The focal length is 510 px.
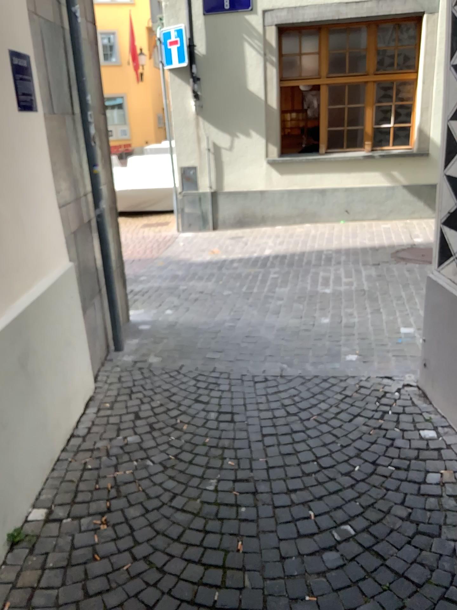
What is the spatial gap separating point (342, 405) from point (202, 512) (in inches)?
47.4

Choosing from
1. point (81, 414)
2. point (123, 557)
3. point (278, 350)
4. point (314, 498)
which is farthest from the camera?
point (278, 350)

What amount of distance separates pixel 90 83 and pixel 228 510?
281 cm

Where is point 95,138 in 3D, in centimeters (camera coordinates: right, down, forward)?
(-93, -112, 360)

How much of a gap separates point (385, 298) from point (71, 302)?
3.07m

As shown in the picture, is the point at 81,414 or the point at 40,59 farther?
the point at 81,414

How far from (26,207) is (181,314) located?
246cm

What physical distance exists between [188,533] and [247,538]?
0.25m

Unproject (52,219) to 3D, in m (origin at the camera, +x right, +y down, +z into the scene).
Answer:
(-0.98, -0.44, 2.88)

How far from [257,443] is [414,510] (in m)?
0.87

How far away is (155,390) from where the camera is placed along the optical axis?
11.1ft

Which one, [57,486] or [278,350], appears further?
[278,350]

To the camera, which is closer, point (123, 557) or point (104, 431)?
point (123, 557)

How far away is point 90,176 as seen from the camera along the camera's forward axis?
12.0 feet

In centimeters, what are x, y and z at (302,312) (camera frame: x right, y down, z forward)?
(69, 13, 475)

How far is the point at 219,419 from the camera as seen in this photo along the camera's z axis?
302 centimetres

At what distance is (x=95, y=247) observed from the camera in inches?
148

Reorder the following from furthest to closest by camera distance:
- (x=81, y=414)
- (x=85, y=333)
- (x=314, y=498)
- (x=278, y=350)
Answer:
1. (x=278, y=350)
2. (x=85, y=333)
3. (x=81, y=414)
4. (x=314, y=498)

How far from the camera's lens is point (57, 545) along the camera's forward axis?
6.73 feet

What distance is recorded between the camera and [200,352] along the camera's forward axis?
3980 mm

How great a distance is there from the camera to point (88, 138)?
351cm

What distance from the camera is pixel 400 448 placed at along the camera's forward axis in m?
2.62

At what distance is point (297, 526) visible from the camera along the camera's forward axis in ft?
7.05
